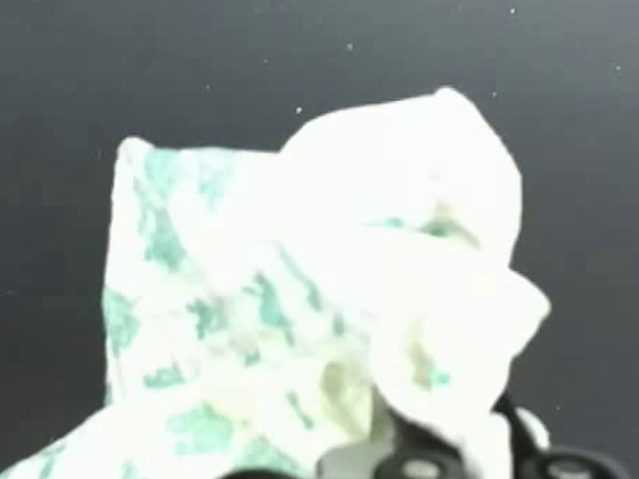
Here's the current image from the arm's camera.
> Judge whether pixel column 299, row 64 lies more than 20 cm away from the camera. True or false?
True.
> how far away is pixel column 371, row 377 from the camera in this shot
~15.8 cm.
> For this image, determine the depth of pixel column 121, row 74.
~39.9 cm.
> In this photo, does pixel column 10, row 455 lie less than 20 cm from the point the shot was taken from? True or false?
False.
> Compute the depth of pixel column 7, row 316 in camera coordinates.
~40.4 cm.
